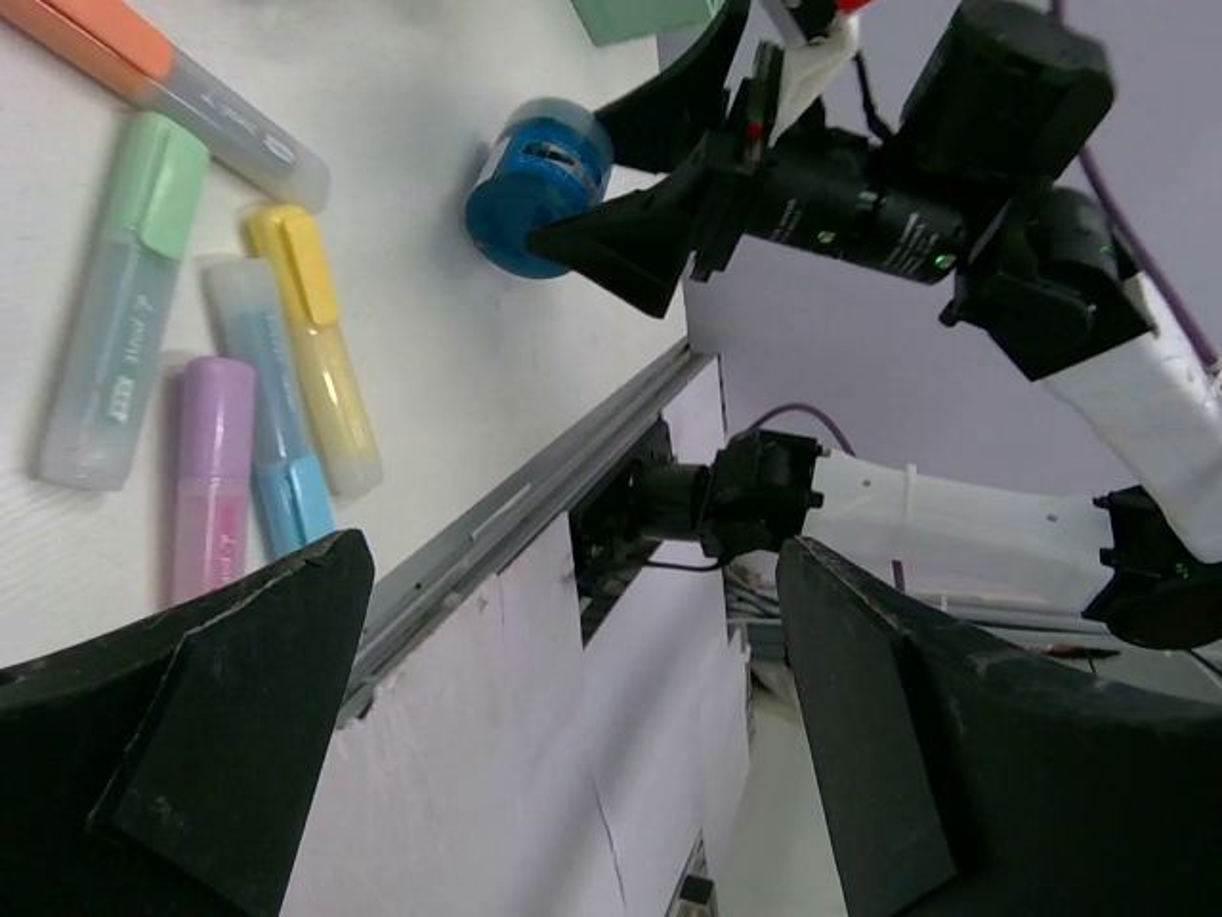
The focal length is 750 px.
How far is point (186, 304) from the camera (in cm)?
25.2
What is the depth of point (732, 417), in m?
0.87
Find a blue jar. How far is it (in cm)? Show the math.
Pixel: (545, 172)
Endpoints: (501, 266), (580, 107)
Span in pixels = √((580 - 501)² + (266 - 107)²) = 178 px
Physical span ≈ 9.0 cm
Depth = focal length · physical span / span in pixels = 750 · 9.0 / 178 = 37.9 cm
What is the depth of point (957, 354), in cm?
74.2
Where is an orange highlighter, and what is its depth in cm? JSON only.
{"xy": [100, 37], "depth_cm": 20.9}
